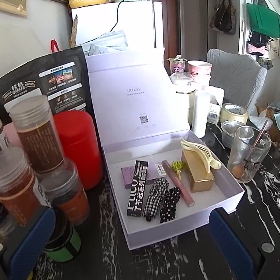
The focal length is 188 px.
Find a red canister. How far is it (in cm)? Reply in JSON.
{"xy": [76, 148], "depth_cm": 32.4}
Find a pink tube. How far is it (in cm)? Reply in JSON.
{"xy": [177, 178], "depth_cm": 38.4}
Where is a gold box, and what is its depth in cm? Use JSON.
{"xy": [197, 172], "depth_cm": 36.1}
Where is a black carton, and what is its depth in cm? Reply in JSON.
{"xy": [138, 187], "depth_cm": 35.4}
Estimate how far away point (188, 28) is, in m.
2.865
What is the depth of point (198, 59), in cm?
295.3
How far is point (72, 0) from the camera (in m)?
0.738
